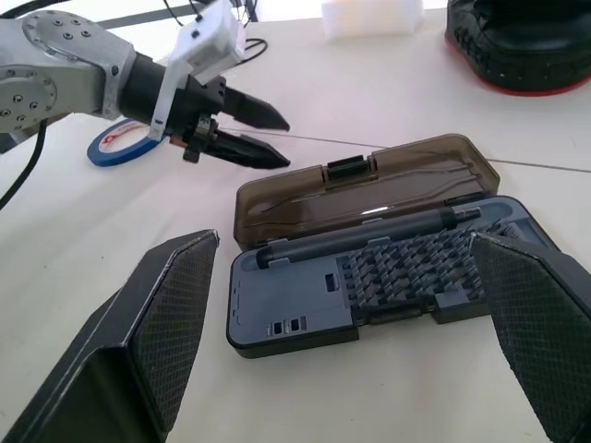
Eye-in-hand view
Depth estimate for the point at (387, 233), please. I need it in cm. 25.4 cm
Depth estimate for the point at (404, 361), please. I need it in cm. 20.3 cm
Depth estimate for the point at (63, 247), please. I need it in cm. 36.9 cm
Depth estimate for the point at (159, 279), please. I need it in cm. 6.9 cm
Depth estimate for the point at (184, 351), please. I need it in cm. 7.6 cm
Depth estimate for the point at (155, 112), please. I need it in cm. 26.6 cm
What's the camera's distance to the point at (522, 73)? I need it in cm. 36.0 cm
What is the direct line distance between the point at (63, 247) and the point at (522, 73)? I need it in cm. 49.4 cm
